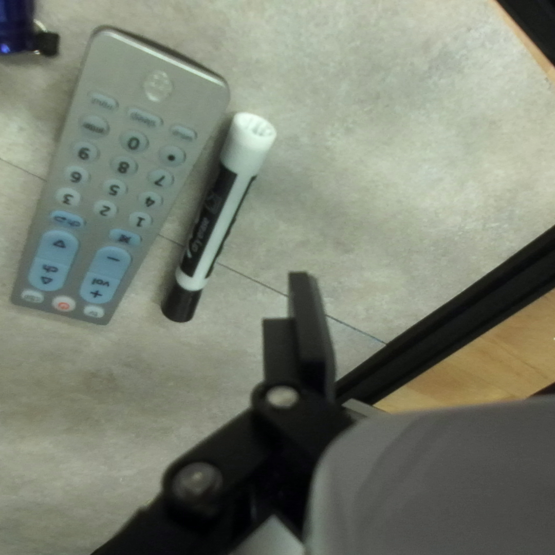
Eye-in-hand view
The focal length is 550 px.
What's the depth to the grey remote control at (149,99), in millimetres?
About 189 millimetres.
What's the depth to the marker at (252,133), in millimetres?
About 216 millimetres.
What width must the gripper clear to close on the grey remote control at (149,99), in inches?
About 1.9 inches.
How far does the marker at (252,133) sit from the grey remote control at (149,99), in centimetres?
About 4.4 centimetres.
